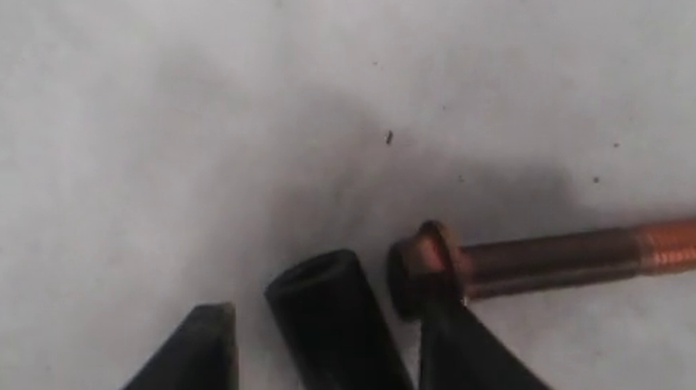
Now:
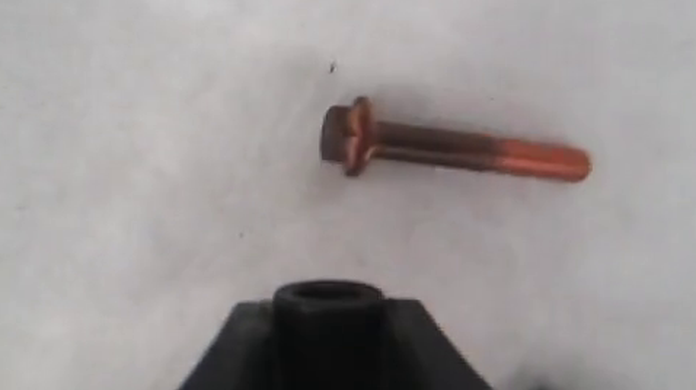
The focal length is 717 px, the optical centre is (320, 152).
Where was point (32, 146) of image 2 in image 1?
out of view
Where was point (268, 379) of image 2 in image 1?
on the gripper
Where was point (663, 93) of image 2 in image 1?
out of view
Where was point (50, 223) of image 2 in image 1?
out of view
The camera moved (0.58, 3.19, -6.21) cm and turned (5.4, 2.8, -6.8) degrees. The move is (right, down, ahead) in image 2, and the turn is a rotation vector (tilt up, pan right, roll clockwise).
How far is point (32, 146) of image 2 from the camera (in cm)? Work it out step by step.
Match in image 1: out of view, so can't triangulate
Depth ≈ 17.8 cm
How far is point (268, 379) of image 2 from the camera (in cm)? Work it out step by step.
Match in image 1: it moves with the camera, so can't triangulate
Depth ≈ 9.8 cm
